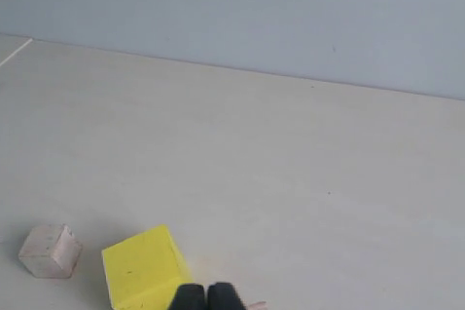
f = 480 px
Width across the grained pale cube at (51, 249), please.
5.8 cm
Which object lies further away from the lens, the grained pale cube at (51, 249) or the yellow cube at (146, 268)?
the grained pale cube
